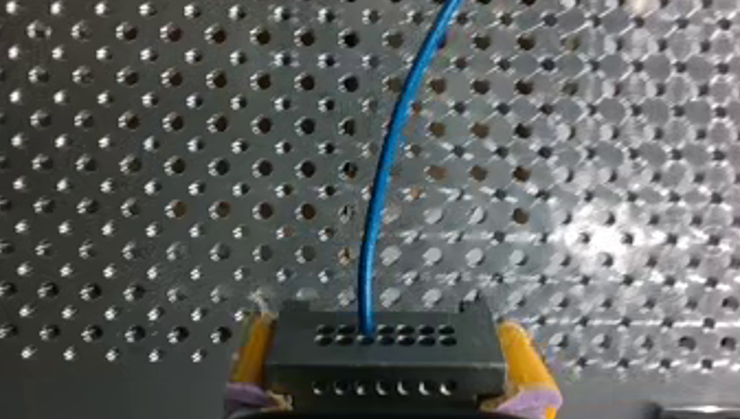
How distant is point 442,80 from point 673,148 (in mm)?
113

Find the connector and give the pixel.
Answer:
[387,365]

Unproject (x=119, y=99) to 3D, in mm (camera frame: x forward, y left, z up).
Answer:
(309, 115, 50)

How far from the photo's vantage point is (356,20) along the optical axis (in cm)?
30.8

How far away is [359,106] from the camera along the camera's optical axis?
31.0 cm

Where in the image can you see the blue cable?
(383, 180)

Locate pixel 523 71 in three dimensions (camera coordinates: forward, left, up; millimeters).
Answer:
(310, -71, 64)

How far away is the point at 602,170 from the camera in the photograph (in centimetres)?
31.2

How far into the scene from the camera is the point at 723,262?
12.30 inches

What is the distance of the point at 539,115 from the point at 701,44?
0.266 ft

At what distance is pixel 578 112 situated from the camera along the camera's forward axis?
0.31 metres

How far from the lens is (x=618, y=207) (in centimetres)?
31.2

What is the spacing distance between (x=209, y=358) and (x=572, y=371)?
174mm

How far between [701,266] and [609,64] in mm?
105

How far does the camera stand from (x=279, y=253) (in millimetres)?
312

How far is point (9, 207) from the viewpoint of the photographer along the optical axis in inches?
12.25
